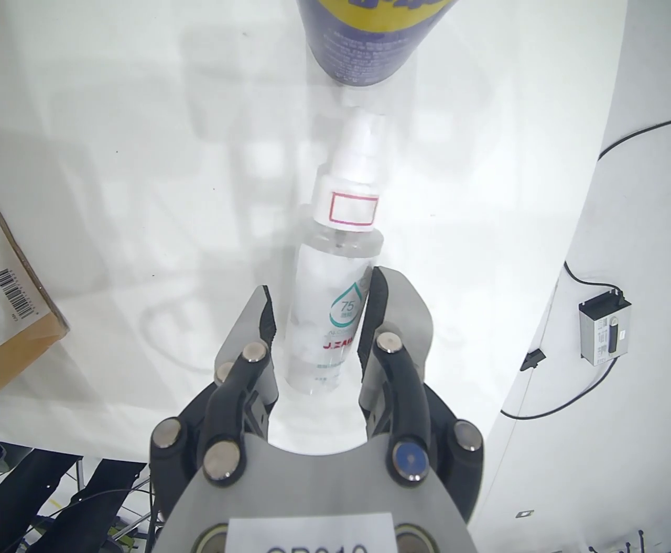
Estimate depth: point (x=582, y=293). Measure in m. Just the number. 0.760
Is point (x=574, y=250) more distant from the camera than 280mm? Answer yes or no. yes
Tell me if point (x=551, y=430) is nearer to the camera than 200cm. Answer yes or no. yes
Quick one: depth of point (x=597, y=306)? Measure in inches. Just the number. 30.2
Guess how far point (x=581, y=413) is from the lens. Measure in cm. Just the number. 108.1
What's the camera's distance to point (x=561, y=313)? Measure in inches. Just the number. 31.1
